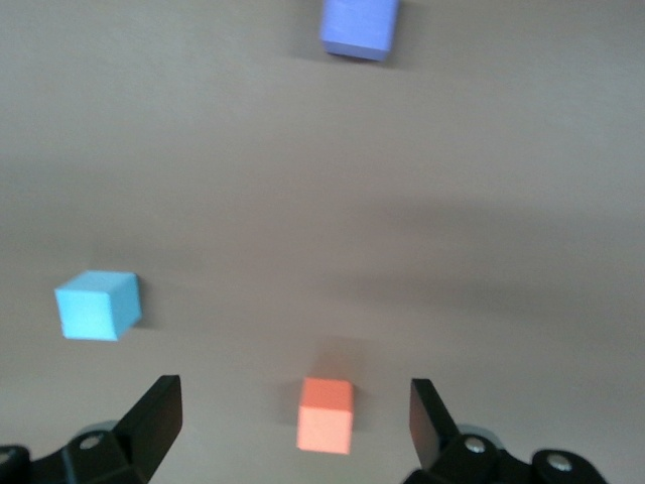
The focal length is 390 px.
Operator: After rotating the image 180 degrees, does the blue block @ (99, 305) appear to the left of the orange block @ (326, 415)?
Robot: No.
Operator: If the blue block @ (99, 305) is towed to the left on screen, is it being pulled toward the orange block @ (326, 415)?
Robot: No.
